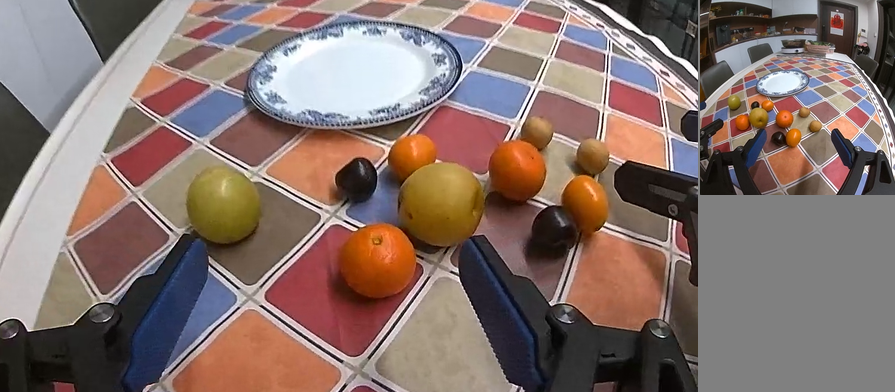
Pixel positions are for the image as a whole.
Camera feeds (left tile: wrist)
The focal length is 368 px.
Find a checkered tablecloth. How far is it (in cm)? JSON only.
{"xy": [247, 380], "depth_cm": 15.6}
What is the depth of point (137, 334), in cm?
6.5
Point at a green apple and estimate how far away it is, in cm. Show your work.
Position in the image: (222, 204)
Edges: (217, 165), (229, 245)
Apparent size = sqrt((229 - 217)^2 + (245 - 165)^2) = 81 px
True size ≈ 5.1 cm
Depth = focal length * true size / apparent size = 368 * 5.1 / 81 = 23.2 cm
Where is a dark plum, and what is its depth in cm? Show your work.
Position in the image: (357, 179)
Edges: (340, 195), (374, 167)
Apparent size = sqrt((374 - 340)^2 + (195 - 167)^2) = 44 px
True size ≈ 2.8 cm
Depth = focal length * true size / apparent size = 368 * 2.8 / 44 = 23.4 cm
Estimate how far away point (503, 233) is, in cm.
20.6
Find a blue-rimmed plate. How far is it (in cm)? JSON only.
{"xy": [353, 73], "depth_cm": 37.4}
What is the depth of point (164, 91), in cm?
41.3
